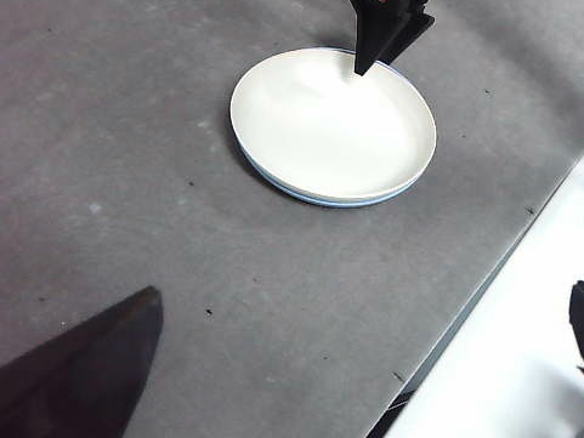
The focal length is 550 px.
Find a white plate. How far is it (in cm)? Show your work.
Position in the image: (341, 138)
Opposite edges: (233, 127), (435, 127)
Apparent size = 435 − 233 = 202 px
Real size ≈ 20.1 cm
Depth = focal length × real size / apparent size = 550 × 20.1 / 202 = 54.7 cm
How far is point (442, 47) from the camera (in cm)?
67.9
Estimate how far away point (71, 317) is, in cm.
41.7
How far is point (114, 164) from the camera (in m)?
0.497
